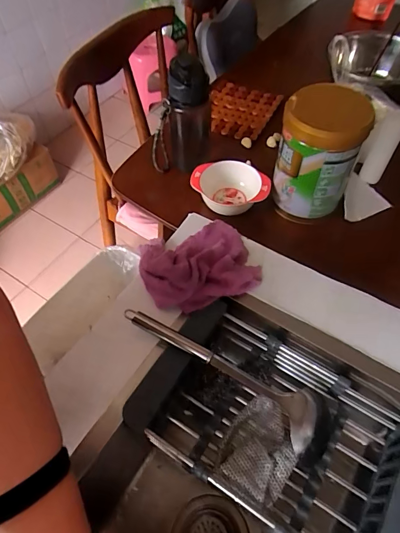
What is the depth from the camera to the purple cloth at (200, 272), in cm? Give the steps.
Edge pixels: (145, 286), (247, 250)
Real size across the view ≈ 15.4 cm
Size in the image = √((247 − 145)² + (286 − 250)²) = 108 px
Focal length ≈ 370 px
Distance from the camera = focal length × real size ÷ size in the image = 370 × 15.4 ÷ 108 = 52.8 cm
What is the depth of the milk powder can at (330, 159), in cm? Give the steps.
Edge pixels: (334, 83), (311, 219)
Real size across the view ≈ 22.9 cm
Size in the image = √((334 − 311)² + (219 − 83)²) = 138 px
Distance from the camera = focal length × real size ÷ size in the image = 370 × 22.9 ÷ 138 = 61.4 cm
